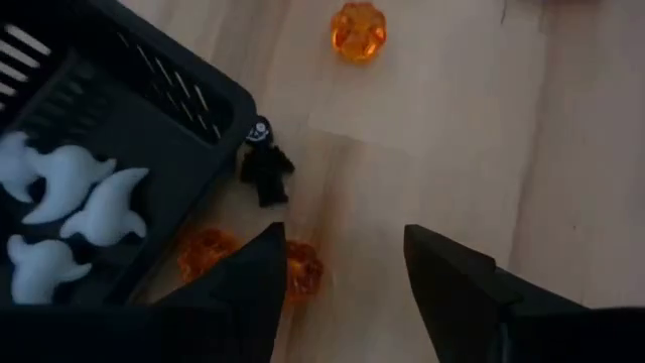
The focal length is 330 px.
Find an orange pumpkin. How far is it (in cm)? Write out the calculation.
Location: (358, 31)
Edge pixels: (331, 33), (386, 33)
Span in the image = 386 − 331 = 55 px
True span ≈ 2.3 cm
Depth = focal length × true span ÷ span in the image = 330 × 2.3 ÷ 55 = 13.8 cm
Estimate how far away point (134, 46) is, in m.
0.091
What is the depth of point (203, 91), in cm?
8.7
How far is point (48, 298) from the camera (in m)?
0.115
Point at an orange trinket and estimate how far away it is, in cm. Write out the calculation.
Location: (303, 266)
Edge pixels: (303, 301), (305, 243)
Span in the image = √((305 − 303)² + (301 − 243)²) = 58 px
True span ≈ 2.2 cm
Depth = focal length × true span ÷ span in the image = 330 × 2.2 ÷ 58 = 12.5 cm
